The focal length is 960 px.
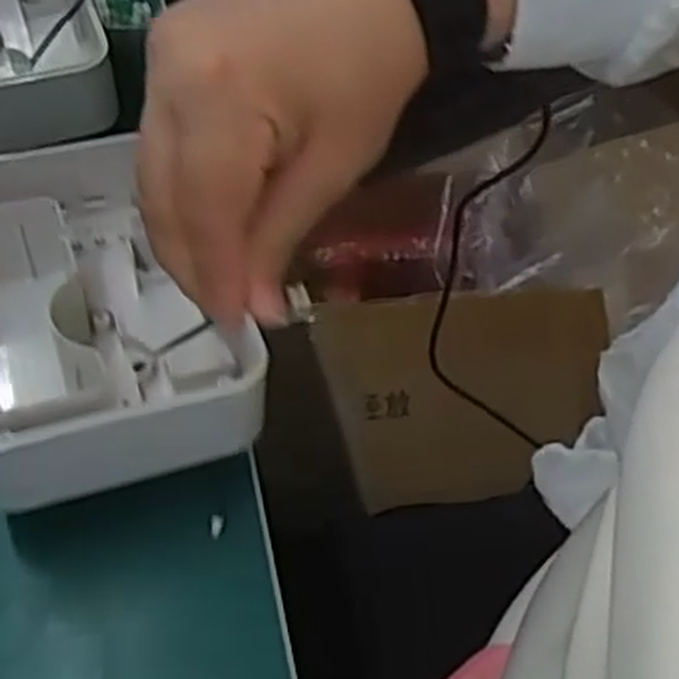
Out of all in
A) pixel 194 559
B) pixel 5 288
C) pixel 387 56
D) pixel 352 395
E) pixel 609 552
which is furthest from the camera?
pixel 352 395

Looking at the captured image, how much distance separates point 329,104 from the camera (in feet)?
0.97

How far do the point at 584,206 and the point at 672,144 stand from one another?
0.296ft

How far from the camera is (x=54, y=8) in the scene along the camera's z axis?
0.45 m

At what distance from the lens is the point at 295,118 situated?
28.8 centimetres

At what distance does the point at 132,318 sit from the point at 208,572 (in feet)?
0.34

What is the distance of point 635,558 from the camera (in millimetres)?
255

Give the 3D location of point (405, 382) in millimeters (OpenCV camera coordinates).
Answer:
(50, 32, 725)

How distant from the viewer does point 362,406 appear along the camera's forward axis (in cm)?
72.7

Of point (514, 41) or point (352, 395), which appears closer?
point (514, 41)

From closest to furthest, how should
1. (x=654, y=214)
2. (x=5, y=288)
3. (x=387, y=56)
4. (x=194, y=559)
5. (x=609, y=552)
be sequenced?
(x=609, y=552) → (x=387, y=56) → (x=194, y=559) → (x=5, y=288) → (x=654, y=214)

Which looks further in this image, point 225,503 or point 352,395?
point 352,395

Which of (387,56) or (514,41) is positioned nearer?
(387,56)

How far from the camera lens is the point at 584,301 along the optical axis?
0.73m

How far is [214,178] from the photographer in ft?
0.95

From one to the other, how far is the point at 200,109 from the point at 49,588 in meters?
0.17

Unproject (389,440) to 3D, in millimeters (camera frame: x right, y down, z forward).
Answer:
(38, 77, 729)

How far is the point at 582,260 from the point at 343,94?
513mm

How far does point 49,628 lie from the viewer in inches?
12.64

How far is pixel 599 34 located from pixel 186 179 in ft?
0.52

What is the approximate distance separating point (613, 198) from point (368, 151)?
583mm

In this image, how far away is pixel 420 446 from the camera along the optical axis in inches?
28.71

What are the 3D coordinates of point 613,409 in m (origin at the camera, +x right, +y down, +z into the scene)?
(0.116, 0.030, 0.401)
